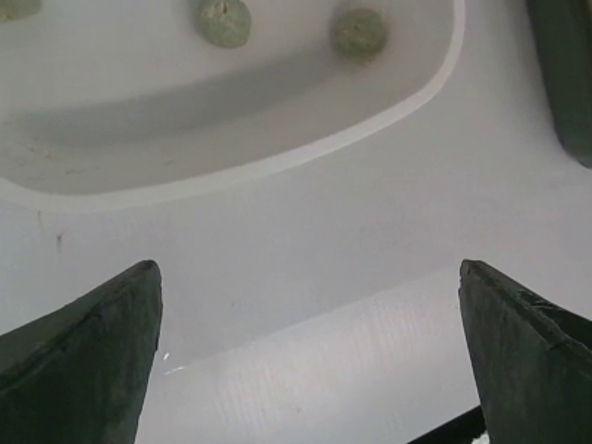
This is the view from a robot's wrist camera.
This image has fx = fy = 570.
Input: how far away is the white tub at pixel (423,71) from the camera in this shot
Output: Approximately 0.318 m.
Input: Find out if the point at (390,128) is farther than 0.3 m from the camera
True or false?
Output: true
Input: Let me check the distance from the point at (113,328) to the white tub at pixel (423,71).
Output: 0.253 m
